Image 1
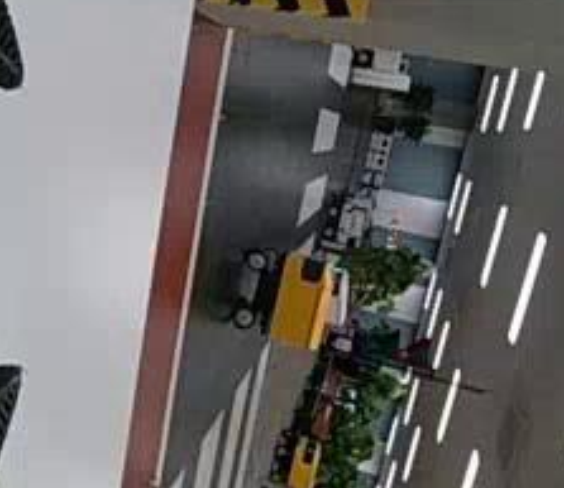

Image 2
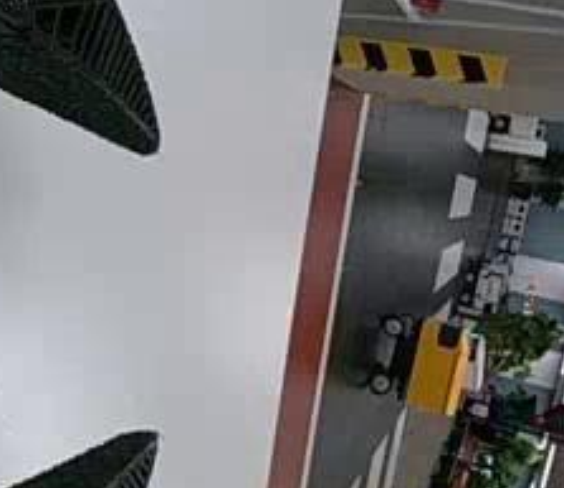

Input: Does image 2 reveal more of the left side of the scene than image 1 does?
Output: Yes.
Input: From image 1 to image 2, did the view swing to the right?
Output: No.
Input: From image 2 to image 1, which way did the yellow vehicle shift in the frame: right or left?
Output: Left.
